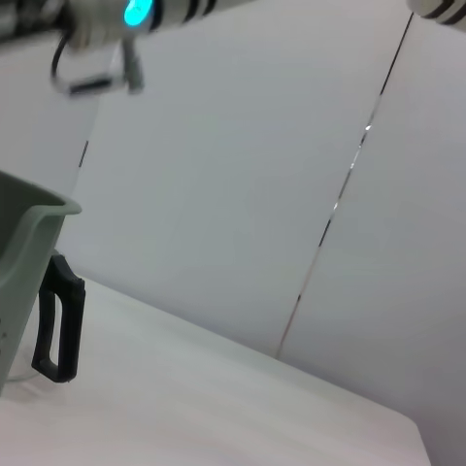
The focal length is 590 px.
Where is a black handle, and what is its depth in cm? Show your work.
Position in the image: (60, 282)
Edge pixels: (52, 380), (65, 260)
Apparent span = sqrt((65 - 52)^2 + (380 - 260)^2) = 121 px
Physical span: about 10.5 cm
Depth = focal length * physical span / apparent span = 590 * 10.5 / 121 = 51.2 cm
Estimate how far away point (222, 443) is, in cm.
55.4
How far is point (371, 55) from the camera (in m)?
0.823
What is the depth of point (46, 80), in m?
0.758
